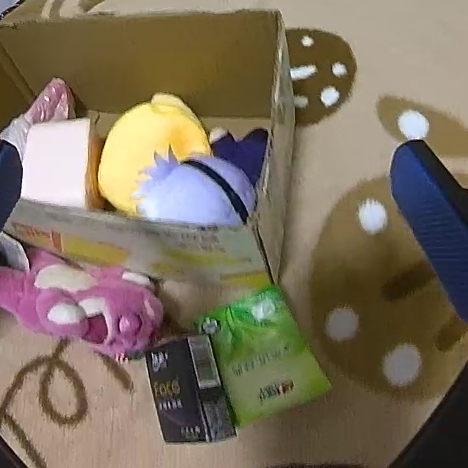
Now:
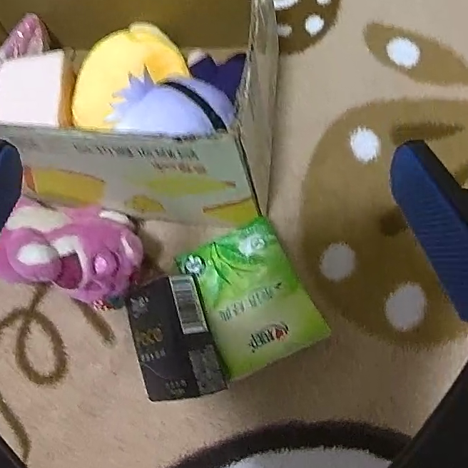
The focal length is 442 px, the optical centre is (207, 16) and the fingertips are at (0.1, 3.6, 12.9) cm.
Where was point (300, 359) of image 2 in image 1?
[303, 410]
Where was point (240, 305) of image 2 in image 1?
[251, 363]
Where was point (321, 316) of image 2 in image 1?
[324, 374]
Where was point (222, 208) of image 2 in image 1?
[237, 276]
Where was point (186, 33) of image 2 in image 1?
[207, 103]
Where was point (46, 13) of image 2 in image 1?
[71, 77]
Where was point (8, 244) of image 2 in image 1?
[37, 302]
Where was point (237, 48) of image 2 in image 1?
[257, 122]
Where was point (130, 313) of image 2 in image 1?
[149, 365]
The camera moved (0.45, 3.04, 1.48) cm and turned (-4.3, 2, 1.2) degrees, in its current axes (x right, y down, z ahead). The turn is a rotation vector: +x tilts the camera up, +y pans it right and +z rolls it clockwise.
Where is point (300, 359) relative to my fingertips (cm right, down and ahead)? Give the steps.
Match in image 1: (303, 410)
Lens distortion: too large to triangulate
Estimated depth ≈ 17.1 cm
Right of the camera ≈ 4.7 cm
Down from the camera ≈ 17.5 cm
Offset = (right, down, depth) − fingertips = (4.7, 17.5, 17.1) − (0.1, 3.6, 12.9) = (4.6, 13.9, 4.2) cm
Between the fingers? no
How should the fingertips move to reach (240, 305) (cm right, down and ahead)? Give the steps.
Match in image 1: (251, 363)
Lens distortion: too large to triangulate
Estimated depth ≈ 17.9 cm
Right of the camera ≈ 1.6 cm
Down from the camera ≈ 13.9 cm
Offset = (right, down, depth) − fingertips = (1.6, 13.9, 17.9) − (0.1, 3.6, 12.9) = (1.5, 10.3, 5.0) cm
Between the fingers? no
